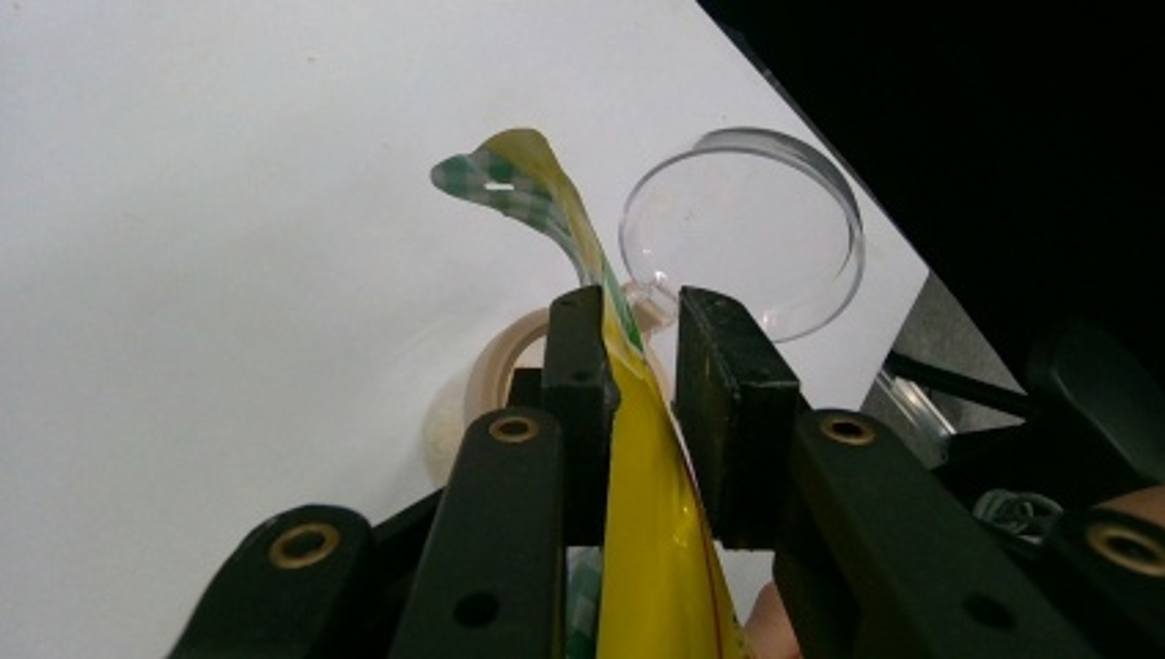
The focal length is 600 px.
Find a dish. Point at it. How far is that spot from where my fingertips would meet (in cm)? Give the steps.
Where the fingertips would meet: at (636, 363), depth ~ 11.2 cm
Dish: at (743, 229), depth ~ 19.8 cm
Ahead = object depth - fingertip depth = 19.8 - 11.2 = 8.6 cm
Right of the fingertips ~ 4.4 cm
Down from the fingertips ~ -4.0 cm
Distance = sqrt(ahead**2 + right**2 + down**2) = sqrt(8.6**2 + 4.4**2 + (-4.0)**2) = 10.5 cm
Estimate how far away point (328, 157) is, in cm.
29.5
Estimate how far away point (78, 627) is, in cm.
20.7
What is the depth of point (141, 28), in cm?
27.4
